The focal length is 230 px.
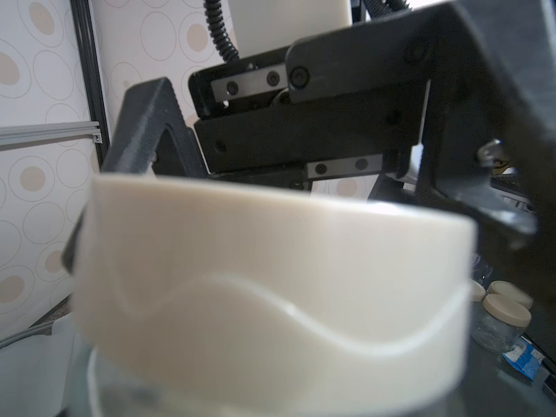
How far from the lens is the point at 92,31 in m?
0.610

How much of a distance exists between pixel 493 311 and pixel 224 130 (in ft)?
2.646

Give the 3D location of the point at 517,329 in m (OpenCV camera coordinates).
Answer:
(0.574, 0.274, 0.613)

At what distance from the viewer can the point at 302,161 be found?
11.6 cm

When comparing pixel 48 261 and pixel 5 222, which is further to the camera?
pixel 48 261

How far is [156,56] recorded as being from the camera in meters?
0.623

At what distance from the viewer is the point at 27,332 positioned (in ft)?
0.734

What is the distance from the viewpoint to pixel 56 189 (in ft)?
1.911

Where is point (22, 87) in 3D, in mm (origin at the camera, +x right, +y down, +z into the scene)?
(-586, -261, 483)

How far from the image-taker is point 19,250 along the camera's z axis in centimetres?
51.1

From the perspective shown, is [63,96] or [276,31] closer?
[276,31]

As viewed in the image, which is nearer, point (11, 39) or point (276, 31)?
point (276, 31)

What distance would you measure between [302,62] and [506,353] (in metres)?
0.861

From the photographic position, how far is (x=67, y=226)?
62.8 cm

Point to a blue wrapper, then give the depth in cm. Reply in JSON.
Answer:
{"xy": [522, 357], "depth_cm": 61.7}

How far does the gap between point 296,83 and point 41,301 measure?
0.850 meters

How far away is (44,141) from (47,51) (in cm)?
20.8

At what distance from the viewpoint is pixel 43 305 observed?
1.894 ft
